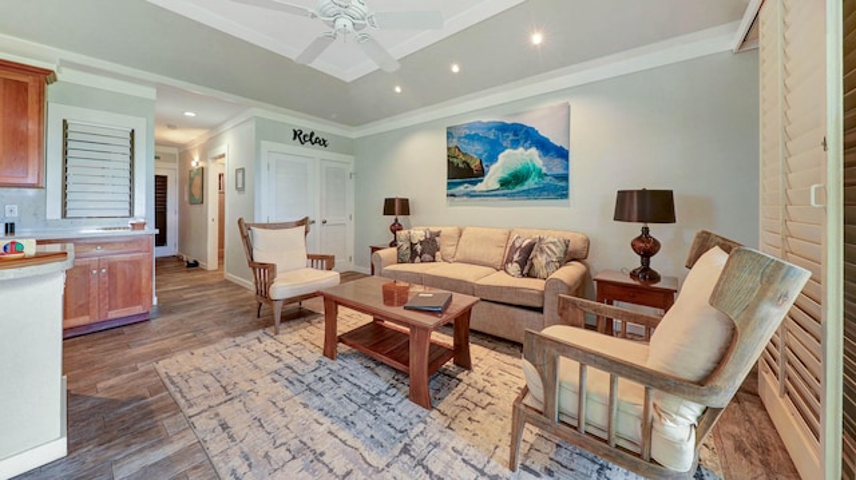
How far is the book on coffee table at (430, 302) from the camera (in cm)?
202.1
